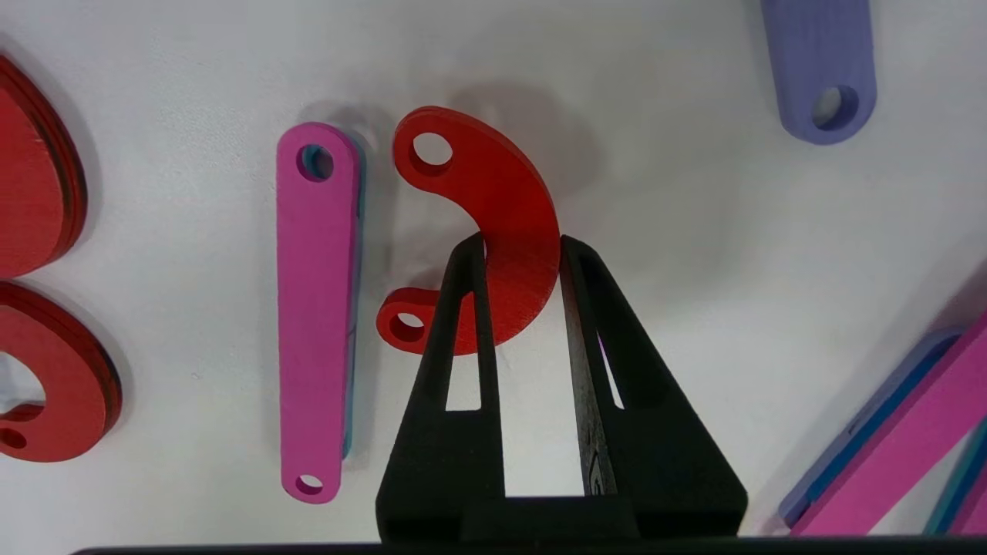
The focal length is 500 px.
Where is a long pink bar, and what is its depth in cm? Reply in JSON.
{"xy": [317, 203], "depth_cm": 12.7}
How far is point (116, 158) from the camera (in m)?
0.138
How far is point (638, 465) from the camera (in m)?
0.070
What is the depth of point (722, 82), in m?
0.119
